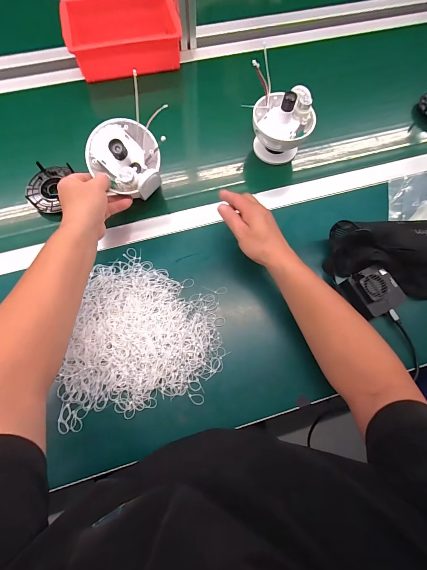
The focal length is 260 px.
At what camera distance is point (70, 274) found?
0.355m

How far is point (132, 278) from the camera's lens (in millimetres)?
452

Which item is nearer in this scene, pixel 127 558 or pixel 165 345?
pixel 127 558

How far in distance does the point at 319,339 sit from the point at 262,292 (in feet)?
0.409

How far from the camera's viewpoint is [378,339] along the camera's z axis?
34.9 centimetres

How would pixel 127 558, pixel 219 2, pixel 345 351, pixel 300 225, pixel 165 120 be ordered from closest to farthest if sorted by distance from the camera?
pixel 127 558, pixel 345 351, pixel 300 225, pixel 165 120, pixel 219 2

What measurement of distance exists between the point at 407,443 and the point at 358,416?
9.7 centimetres

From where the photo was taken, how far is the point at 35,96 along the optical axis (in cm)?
65.4

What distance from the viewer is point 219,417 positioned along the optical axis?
1.326 feet

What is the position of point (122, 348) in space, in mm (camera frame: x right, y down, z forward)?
(-139, 98, 407)

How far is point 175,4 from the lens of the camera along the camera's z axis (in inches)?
22.48

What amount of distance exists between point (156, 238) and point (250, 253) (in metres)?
0.210

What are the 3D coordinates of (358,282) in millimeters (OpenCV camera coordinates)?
(235, -5, 431)

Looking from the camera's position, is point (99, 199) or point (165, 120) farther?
point (165, 120)

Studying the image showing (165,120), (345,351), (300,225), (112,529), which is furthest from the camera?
(165,120)

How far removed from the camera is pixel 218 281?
1.544 ft

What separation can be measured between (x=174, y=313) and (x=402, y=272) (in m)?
0.385

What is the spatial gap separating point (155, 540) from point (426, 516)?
20.2 cm

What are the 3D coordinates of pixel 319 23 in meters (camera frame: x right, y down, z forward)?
(0.276, -0.679, 0.687)

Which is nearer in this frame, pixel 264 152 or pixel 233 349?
pixel 233 349

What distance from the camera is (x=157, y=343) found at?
0.410m

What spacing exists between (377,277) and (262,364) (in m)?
0.234

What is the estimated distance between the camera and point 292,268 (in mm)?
371
